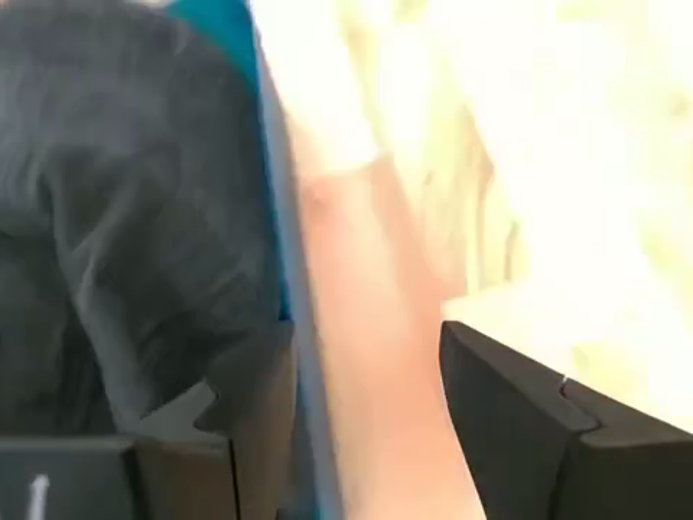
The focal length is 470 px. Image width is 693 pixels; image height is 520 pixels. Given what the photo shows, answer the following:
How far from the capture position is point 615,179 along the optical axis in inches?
9.10

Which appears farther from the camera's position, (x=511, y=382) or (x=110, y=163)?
(x=110, y=163)

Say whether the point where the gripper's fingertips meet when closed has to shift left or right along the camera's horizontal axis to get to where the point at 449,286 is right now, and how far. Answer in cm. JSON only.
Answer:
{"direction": "right", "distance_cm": 4.4}

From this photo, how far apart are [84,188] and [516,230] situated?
18.8 centimetres

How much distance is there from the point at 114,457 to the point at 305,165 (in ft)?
0.76

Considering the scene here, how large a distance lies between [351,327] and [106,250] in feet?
0.41

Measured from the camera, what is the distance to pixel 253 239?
172mm

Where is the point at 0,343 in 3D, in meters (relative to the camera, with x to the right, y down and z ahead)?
(-0.121, 0.029, 0.157)

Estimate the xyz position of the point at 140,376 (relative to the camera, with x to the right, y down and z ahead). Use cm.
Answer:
(-6.7, 3.8, 14.9)

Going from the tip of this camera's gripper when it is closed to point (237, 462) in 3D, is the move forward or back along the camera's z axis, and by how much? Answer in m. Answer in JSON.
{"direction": "back", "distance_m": 0.050}

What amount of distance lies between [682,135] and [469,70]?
0.353 feet

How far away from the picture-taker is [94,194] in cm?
14.5

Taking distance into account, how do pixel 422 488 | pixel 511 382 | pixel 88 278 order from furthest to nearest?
pixel 422 488 > pixel 88 278 > pixel 511 382

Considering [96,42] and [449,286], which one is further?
[449,286]

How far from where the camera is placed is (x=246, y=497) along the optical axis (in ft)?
0.21

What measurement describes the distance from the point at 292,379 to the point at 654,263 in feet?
0.66

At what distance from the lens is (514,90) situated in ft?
0.81

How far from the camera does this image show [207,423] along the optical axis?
6.0 centimetres

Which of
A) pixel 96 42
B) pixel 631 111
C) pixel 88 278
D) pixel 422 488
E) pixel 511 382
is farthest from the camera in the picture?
pixel 631 111

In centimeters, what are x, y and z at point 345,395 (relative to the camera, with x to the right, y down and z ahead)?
(-0.1, 6.5, 22.5)

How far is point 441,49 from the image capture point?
0.26 m

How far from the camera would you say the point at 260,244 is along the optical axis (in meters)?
0.17

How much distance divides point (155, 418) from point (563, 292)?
20.6cm

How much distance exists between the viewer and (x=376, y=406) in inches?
8.75

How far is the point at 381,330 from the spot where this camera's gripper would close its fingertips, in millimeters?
122

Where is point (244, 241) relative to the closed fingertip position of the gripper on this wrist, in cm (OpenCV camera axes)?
(-4.3, -2.7, 5.9)

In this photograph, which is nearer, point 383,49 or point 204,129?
point 204,129
